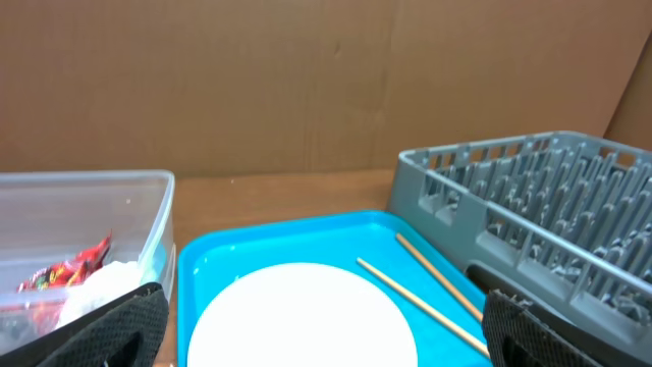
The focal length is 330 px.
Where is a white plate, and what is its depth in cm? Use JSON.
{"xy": [300, 315], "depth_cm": 32.5}
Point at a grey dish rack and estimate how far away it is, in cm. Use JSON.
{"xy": [528, 204], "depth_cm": 55.2}
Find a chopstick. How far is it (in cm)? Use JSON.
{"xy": [394, 285], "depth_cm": 36.8}
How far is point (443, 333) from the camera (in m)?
0.320
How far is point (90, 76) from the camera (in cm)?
49.1
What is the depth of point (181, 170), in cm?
58.8
